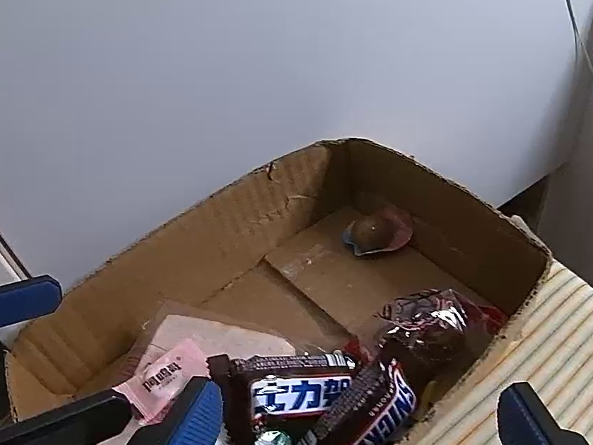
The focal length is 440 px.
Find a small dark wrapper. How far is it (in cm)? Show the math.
Pixel: (284, 391)
Edge pixels: (281, 356), (284, 432)
Size in the image = sqrt((284 - 281)^2 + (432 - 356)^2) = 76 px
Real size ≈ 3.3 cm
Depth = focal length * real size / size in the image = 440 * 3.3 / 76 = 19.1 cm
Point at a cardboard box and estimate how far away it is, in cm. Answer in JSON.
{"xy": [256, 254], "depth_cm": 28.5}
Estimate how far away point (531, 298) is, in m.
0.185
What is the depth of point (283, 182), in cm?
27.6
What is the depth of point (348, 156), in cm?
29.0
